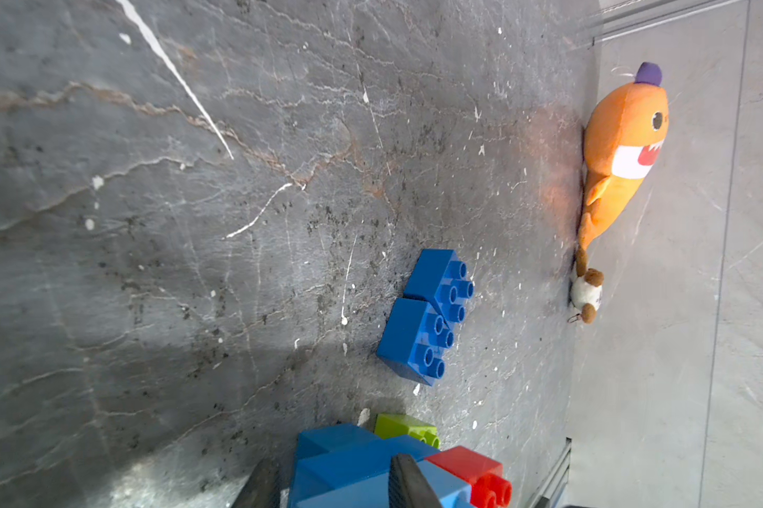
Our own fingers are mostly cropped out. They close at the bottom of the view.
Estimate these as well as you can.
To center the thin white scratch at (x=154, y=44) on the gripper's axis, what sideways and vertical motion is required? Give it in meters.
Move the gripper 0.047 meters left and 0.098 meters up.

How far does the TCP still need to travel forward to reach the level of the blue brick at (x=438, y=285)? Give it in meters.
I'd say 0.098 meters.

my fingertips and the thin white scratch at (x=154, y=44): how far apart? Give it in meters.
0.119 meters from the fingertips.

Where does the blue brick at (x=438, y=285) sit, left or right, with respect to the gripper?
Right, that's it.

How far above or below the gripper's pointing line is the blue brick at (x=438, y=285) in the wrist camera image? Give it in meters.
Moving 0.005 meters up aligns it.

